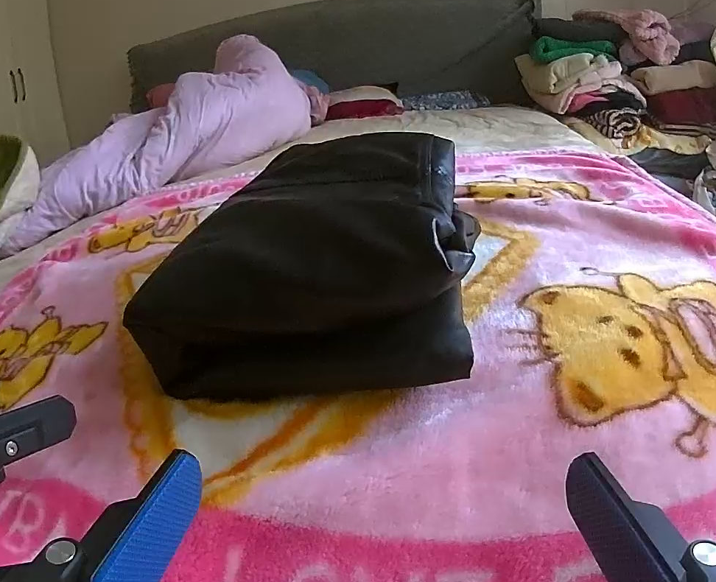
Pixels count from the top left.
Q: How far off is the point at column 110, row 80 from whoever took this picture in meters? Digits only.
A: 2.33
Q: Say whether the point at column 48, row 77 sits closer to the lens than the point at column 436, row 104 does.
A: No.
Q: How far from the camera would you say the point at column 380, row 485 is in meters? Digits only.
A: 0.20
